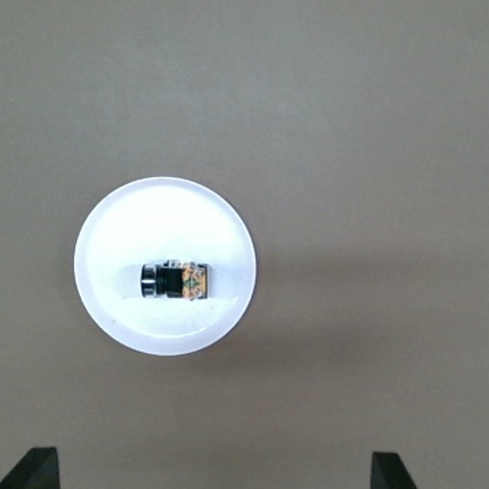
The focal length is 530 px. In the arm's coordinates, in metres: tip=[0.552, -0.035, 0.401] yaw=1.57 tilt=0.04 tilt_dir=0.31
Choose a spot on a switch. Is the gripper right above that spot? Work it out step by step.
Switch: pixel (172, 279)
Going straight down, the gripper lands at: (235, 269)
Error right in the picture ~ -0.064 m
Error up in the picture ~ -0.006 m
Picture right, in the arm's axes = (cos(yaw), sin(yaw)) = (cos(1.57), sin(1.57)) = (0.001, 1.000)
Picture up, in the arm's axes = (-sin(yaw), cos(yaw)) = (-1.000, 0.001)
Move = error right * picture right + error up * picture up = -0.064 * (0.001, 1.000) + (-0.006) * (-1.000, 0.001) = (0.006, -0.064) m
Goal = tip + move = (0.552, -0.035) + (0.006, -0.064) = (0.558, -0.099) m
Length of the move = sqrt(0.006**2 + (-0.064)**2) = 0.064 m
Lined up (within 0.02 m)? 0.064 >= 0.02, so no
